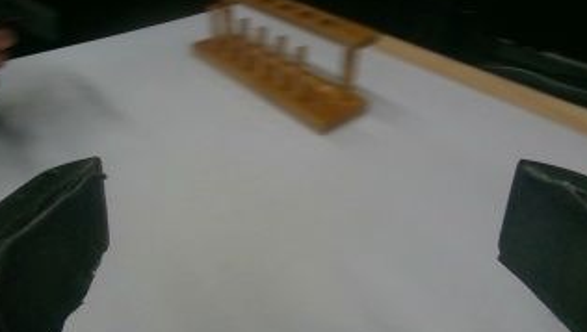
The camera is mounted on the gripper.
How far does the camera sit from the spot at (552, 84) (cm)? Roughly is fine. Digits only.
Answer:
181
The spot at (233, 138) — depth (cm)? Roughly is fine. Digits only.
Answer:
38
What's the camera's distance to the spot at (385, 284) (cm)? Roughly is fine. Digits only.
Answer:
27
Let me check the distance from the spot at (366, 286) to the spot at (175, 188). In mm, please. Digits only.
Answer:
165
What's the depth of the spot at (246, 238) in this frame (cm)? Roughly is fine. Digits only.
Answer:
29
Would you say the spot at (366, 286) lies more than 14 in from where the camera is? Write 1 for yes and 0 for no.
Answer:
0
